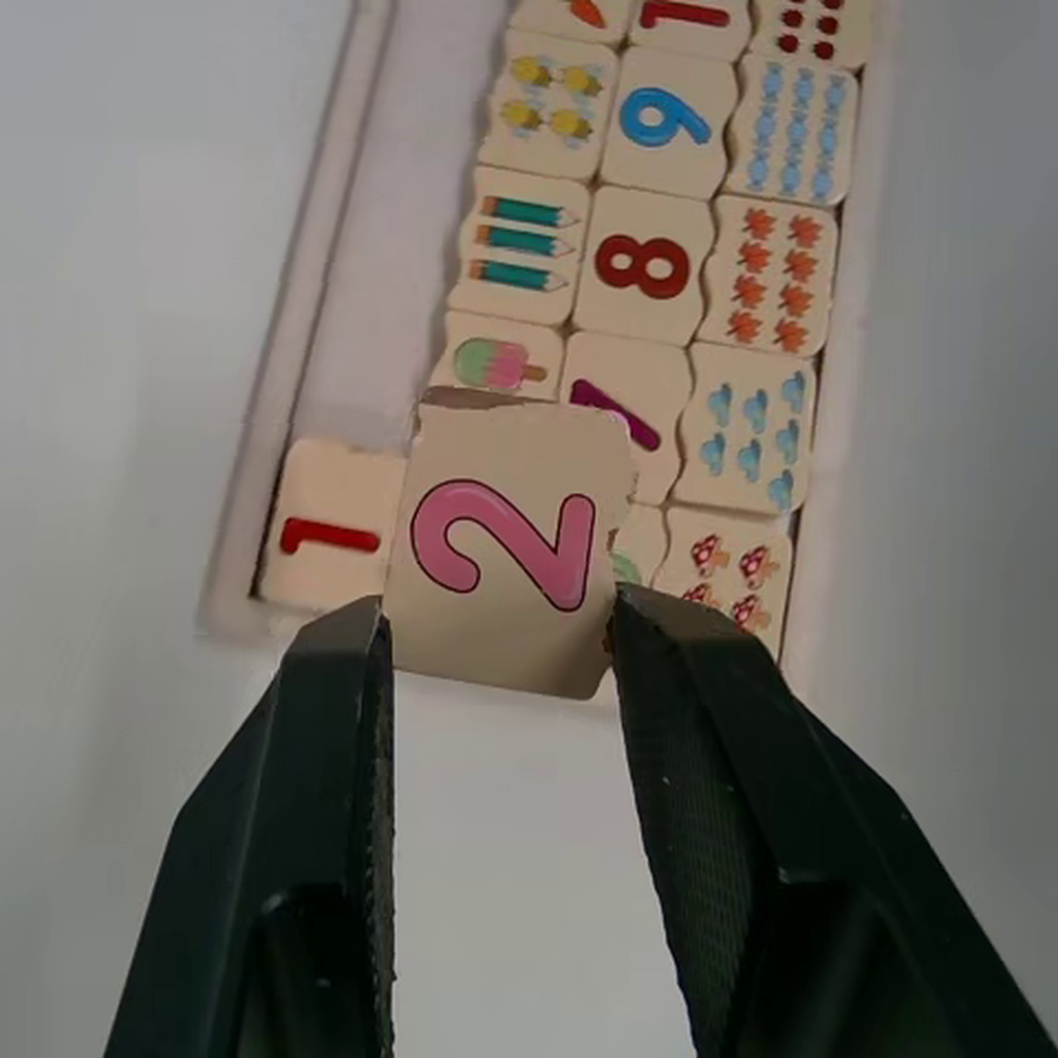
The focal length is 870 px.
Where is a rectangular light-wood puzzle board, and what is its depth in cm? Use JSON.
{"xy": [598, 203], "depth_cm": 19.7}
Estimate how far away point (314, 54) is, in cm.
20.7
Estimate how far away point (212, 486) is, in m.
0.191
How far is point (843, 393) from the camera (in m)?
0.192
